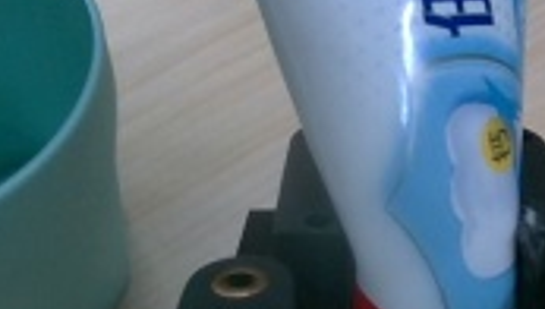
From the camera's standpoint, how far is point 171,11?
29.1cm

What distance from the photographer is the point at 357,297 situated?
8.3cm

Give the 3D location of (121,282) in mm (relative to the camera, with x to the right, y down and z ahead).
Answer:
(-46, 39, 217)

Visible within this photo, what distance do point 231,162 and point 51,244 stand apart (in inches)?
4.14

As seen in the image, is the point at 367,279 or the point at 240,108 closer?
the point at 367,279

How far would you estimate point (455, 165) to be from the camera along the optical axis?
78 mm

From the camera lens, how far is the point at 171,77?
272mm

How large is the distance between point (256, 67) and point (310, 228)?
20.1 centimetres

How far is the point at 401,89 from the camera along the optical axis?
7.7cm

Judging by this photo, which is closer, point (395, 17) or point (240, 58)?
point (395, 17)

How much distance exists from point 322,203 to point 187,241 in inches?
6.13

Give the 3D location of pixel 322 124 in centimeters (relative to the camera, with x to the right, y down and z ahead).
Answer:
(0.6, -0.4, 8.1)

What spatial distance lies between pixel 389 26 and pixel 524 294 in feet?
0.116

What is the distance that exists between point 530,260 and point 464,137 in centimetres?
1.6

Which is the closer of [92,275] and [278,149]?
[92,275]

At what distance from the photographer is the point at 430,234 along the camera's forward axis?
0.258 ft

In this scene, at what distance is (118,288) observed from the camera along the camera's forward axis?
21.6 centimetres

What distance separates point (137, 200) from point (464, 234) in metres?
0.179

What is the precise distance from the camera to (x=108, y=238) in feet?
0.610

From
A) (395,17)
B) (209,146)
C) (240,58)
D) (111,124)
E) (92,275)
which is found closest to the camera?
(395,17)

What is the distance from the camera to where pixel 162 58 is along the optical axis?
277 mm

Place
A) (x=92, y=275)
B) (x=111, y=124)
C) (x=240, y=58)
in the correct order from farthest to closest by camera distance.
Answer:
(x=240, y=58), (x=92, y=275), (x=111, y=124)

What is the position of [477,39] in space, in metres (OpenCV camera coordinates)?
(0.024, -0.014, 0.079)
